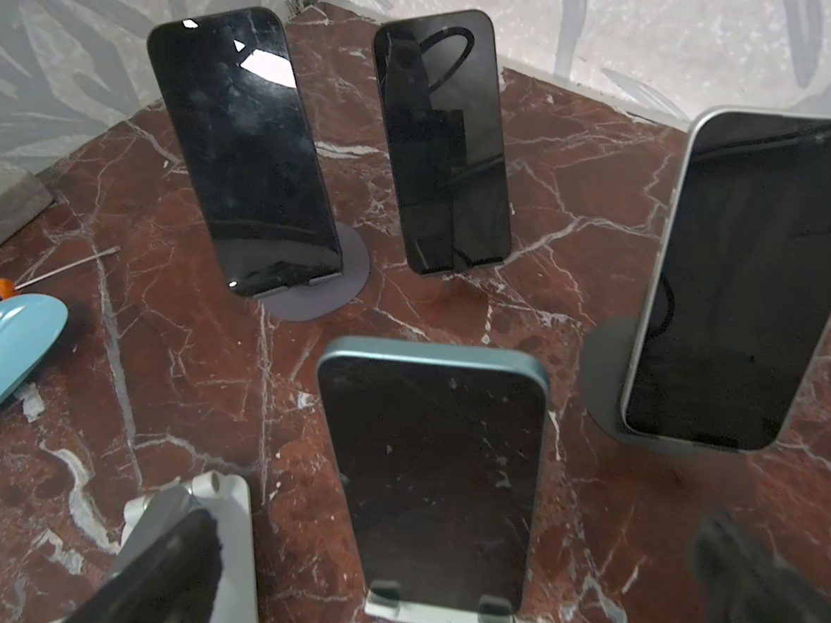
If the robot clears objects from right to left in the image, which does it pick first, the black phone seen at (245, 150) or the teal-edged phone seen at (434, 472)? The teal-edged phone
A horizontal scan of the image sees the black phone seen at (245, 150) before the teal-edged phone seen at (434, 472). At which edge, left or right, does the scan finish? Right
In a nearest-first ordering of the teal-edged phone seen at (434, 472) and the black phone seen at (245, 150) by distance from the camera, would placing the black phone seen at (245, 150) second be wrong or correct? Correct
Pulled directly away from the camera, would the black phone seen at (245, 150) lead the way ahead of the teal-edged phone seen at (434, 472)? Yes
